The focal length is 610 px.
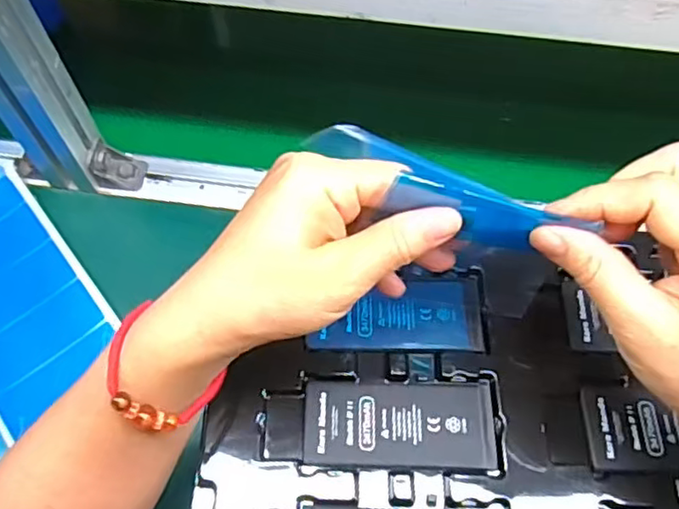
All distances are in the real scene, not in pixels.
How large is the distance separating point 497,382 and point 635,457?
0.077 metres

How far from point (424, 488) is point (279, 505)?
0.074 m

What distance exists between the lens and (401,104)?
1.073 m

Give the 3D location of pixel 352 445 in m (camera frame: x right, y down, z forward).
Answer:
(0.007, 0.099, 0.327)

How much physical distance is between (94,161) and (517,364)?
1.165ft

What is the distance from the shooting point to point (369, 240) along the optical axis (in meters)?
0.250

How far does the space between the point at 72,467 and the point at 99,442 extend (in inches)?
0.66

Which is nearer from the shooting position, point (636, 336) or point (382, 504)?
point (636, 336)

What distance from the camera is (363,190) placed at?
0.246m

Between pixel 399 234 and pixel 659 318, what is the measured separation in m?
0.105

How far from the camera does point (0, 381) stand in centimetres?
43.2

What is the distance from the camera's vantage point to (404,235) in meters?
0.253

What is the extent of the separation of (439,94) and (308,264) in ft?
2.918

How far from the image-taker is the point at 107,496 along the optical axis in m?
0.291

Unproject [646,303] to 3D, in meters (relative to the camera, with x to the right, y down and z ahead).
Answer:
(0.120, 0.019, 0.244)

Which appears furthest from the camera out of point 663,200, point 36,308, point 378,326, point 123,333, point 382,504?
point 36,308

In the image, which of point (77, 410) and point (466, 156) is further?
point (466, 156)

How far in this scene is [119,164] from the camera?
50.5 cm

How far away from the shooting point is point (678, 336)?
0.783ft

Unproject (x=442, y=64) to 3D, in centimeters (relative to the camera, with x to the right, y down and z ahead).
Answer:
(17.8, -33.0, 104.4)

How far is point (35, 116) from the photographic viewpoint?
42.1 cm

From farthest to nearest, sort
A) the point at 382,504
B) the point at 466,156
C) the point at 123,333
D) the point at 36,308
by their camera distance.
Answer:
the point at 466,156
the point at 36,308
the point at 382,504
the point at 123,333
